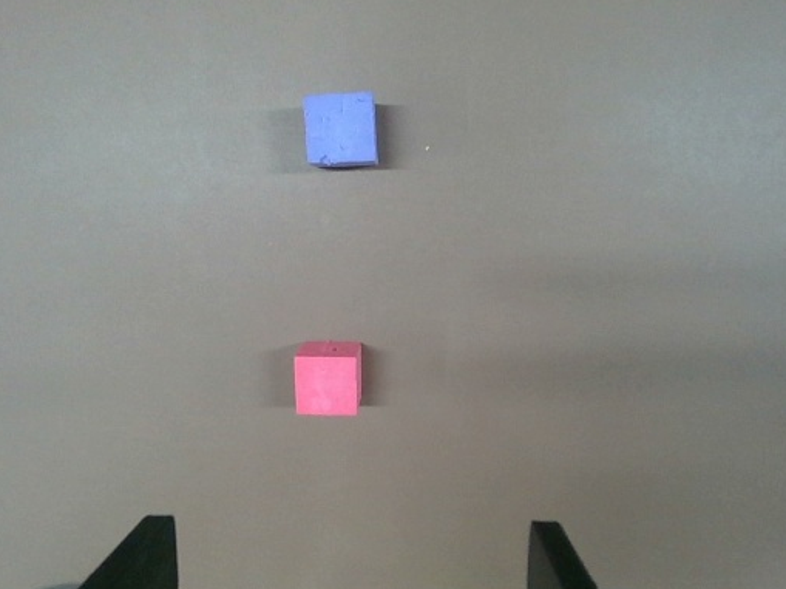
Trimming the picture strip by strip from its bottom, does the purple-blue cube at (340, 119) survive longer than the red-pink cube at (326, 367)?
yes
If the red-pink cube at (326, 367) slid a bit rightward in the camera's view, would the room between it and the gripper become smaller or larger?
smaller
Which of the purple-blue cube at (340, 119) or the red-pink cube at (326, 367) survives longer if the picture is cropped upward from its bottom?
the purple-blue cube
